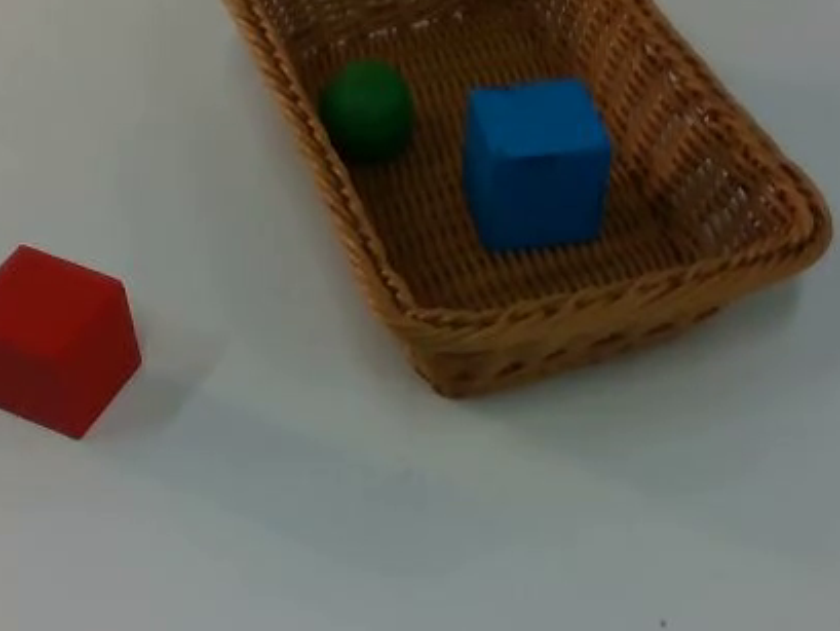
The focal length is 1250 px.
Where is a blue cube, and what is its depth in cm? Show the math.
Location: (535, 161)
Edges: (528, 83), (547, 246)
Apparent span = √((547 - 528)² + (246 - 83)²) = 164 px
Actual span ≈ 6.9 cm
Depth = focal length × actual span / apparent span = 1250 × 6.9 / 164 = 52.6 cm
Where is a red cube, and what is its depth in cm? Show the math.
Location: (44, 336)
Edges: (16, 413), (78, 263)
Apparent span = √((78 - 16)² + (413 - 263)²) = 162 px
Actual span ≈ 6.6 cm
Depth = focal length × actual span / apparent span = 1250 × 6.6 / 162 = 50.9 cm
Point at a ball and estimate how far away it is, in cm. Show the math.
Location: (368, 107)
Edges: (346, 66), (392, 158)
Apparent span = √((392 - 346)² + (158 - 66)²) = 103 px
Actual span ≈ 4.6 cm
Depth = focal length × actual span / apparent span = 1250 × 4.6 / 103 = 55.8 cm
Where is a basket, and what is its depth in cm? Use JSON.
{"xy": [545, 336], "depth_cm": 45.6}
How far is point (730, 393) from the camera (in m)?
0.516
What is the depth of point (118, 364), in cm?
50.8
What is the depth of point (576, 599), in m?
0.454
